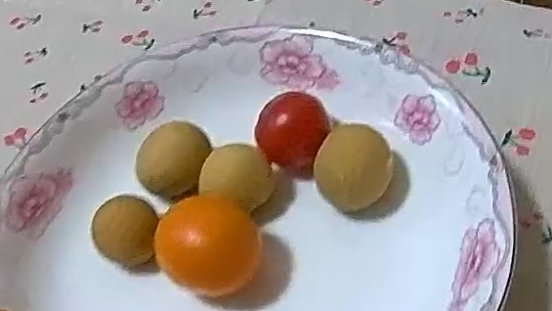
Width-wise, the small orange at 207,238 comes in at 3.6 cm.
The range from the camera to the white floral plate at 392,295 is 23.9 cm.
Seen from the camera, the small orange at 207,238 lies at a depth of 23.3 cm.
